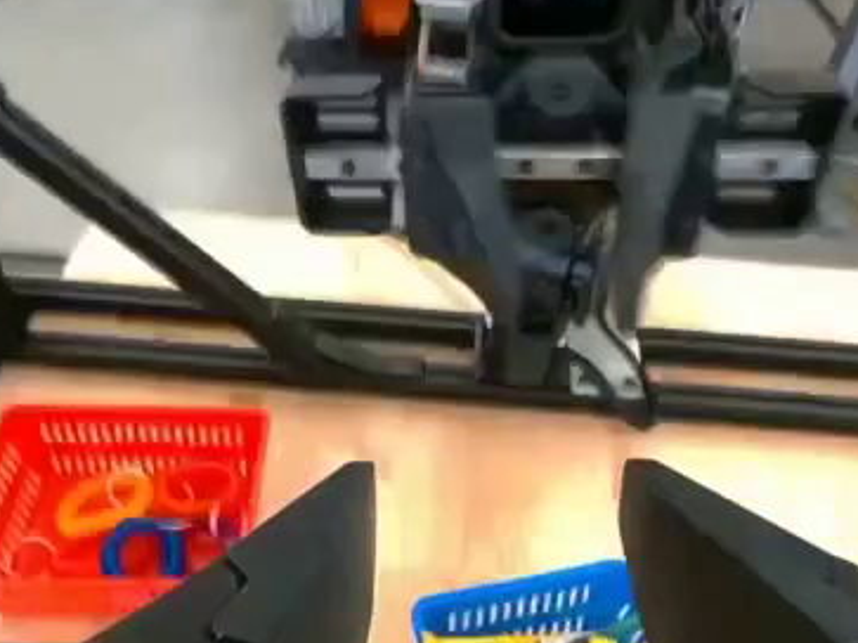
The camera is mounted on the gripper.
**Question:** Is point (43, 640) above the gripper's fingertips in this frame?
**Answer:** no

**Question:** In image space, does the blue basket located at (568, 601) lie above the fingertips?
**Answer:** no

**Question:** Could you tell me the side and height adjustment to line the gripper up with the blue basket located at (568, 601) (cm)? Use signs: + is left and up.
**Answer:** (-6.2, -19.2)

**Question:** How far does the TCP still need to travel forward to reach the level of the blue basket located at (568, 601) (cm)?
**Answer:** 22.0

